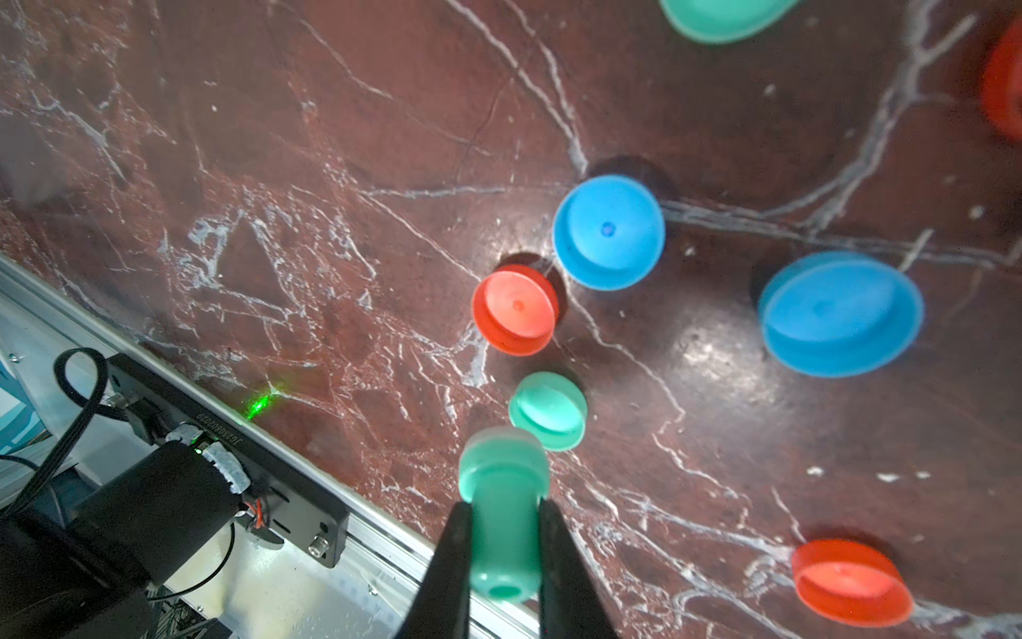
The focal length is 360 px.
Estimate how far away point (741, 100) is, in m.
0.074
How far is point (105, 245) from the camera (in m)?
0.199
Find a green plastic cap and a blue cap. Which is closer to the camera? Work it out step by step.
Green plastic cap: pixel (548, 409), depth ≈ 12.5 cm
Blue cap: pixel (608, 222), depth ≈ 9.2 cm
Compare the depths: 9.2 < 12.5
Closer to the camera: blue cap
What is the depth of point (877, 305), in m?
0.078
